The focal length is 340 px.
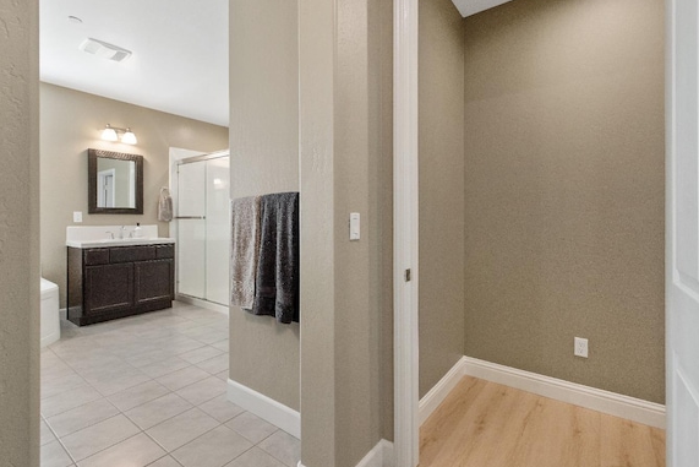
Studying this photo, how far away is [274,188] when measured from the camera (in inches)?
70.4

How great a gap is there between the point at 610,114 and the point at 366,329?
72.2 inches

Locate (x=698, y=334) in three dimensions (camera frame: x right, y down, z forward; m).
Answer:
(0.75, 0.22, 0.74)

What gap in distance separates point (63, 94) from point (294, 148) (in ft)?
12.3

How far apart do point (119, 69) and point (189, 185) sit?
5.09ft

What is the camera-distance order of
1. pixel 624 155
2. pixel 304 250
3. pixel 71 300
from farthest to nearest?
pixel 71 300
pixel 624 155
pixel 304 250

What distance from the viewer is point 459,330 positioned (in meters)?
2.39

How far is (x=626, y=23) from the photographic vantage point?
6.13ft

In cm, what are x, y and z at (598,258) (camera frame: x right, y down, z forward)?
(144, 14, 197)

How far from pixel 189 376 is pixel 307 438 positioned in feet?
4.86

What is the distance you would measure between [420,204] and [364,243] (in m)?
0.58

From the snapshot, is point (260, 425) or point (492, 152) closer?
point (260, 425)

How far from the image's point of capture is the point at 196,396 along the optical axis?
2.19 metres

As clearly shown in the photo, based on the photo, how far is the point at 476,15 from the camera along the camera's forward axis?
2351mm

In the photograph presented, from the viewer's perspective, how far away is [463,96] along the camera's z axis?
7.88 feet

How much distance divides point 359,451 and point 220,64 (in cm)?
340

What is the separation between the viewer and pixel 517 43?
220 centimetres

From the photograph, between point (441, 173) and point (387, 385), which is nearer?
point (387, 385)

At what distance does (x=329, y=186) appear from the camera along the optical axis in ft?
4.16

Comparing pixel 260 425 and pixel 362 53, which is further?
pixel 260 425

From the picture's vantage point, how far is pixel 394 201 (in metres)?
1.51

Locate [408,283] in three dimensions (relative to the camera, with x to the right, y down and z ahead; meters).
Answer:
(0.26, 0.22, 1.51)

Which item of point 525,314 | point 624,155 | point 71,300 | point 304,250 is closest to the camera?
point 304,250
